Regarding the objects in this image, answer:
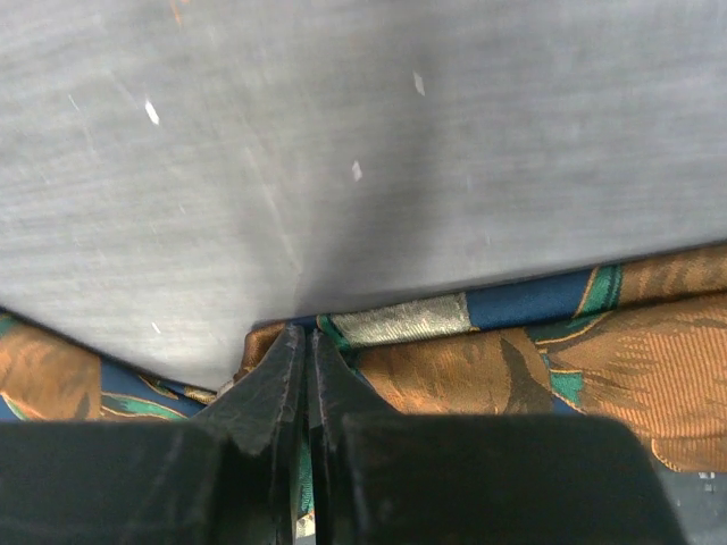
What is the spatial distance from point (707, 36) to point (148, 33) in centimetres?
9.9

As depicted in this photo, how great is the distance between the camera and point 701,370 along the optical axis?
0.123 meters

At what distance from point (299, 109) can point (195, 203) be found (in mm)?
38

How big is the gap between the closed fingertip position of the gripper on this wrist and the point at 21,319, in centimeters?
10.5

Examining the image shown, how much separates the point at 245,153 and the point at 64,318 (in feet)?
0.327

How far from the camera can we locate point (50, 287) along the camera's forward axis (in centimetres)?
14.9

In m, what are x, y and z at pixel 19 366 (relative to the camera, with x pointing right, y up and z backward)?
(-0.123, -0.034, -0.163)

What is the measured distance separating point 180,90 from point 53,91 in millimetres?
32

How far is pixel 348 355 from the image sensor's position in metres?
0.144

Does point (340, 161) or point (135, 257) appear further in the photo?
point (135, 257)

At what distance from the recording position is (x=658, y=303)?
0.121 meters

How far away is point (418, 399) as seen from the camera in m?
0.138

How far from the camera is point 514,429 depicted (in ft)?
0.115

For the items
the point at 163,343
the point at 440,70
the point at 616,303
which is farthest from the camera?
the point at 163,343

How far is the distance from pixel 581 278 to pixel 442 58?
6.0cm

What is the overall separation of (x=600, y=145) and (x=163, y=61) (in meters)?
0.088

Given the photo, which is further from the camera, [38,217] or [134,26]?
[38,217]

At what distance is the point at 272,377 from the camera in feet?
0.329

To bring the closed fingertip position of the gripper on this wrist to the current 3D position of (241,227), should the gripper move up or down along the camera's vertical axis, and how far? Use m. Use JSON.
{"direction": "up", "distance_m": 0.031}

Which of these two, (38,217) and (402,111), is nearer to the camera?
(402,111)

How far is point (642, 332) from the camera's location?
0.397ft

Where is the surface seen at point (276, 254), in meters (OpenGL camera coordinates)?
(-0.023, 0.005, -0.127)

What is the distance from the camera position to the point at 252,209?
0.118 m

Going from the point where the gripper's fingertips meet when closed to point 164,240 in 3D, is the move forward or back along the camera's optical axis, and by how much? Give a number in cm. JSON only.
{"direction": "back", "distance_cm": 1.9}

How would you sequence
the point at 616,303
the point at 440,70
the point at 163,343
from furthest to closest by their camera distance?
the point at 163,343 → the point at 616,303 → the point at 440,70

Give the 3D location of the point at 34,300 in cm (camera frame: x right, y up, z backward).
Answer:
(-11.1, -0.9, -15.4)

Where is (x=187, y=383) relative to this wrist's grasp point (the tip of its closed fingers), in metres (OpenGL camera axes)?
(-0.045, -0.020, -0.024)
